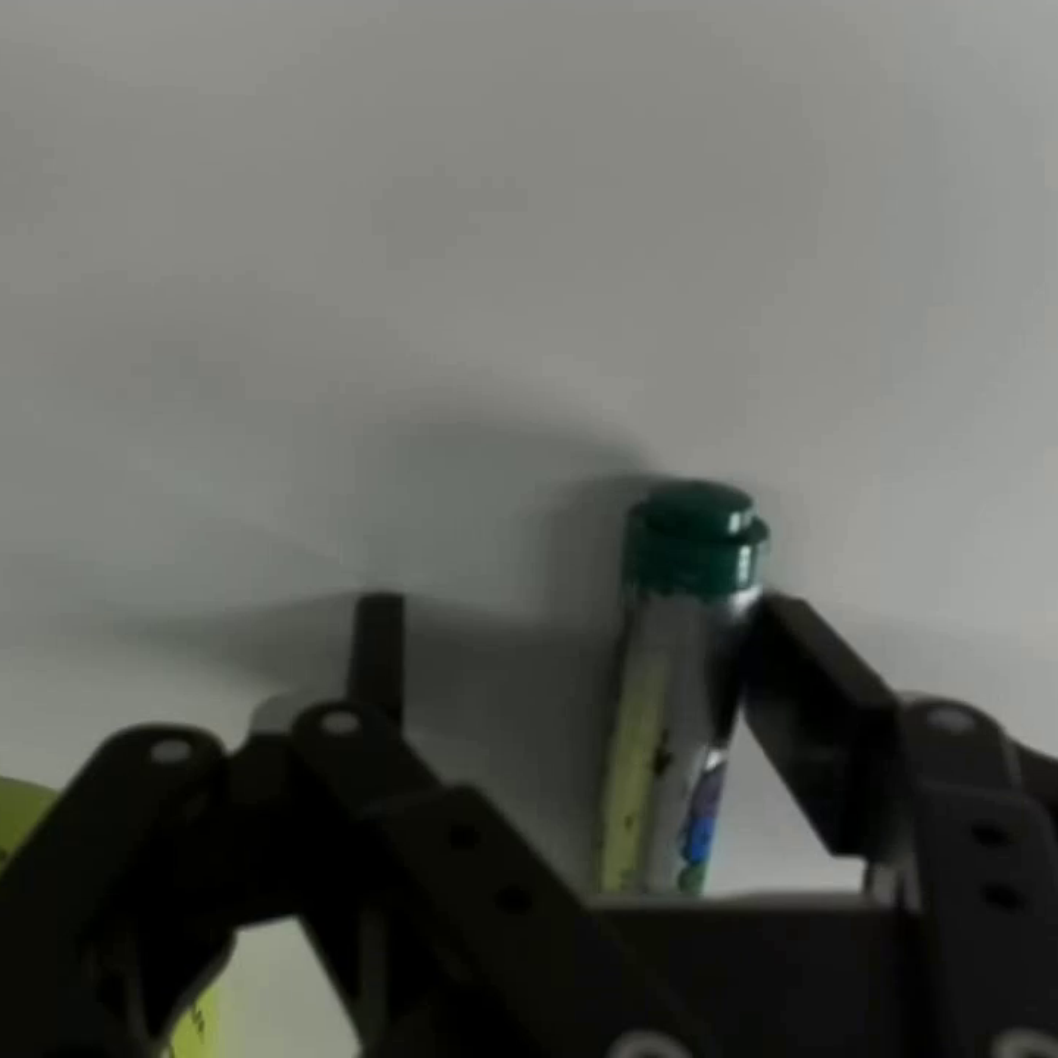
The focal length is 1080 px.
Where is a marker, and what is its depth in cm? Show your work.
Position in the image: (697, 545)
Endpoints: (617, 683), (737, 693)
Apparent size = sqrt((737 - 617)^2 + (693 - 683)^2) = 120 px
True size ≈ 1.8 cm
Distance = focal length * true size / apparent size = 1080 * 1.8 / 120 = 16.2 cm
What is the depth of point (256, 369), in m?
0.152
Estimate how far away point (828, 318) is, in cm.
15.1
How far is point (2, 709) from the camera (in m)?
0.170
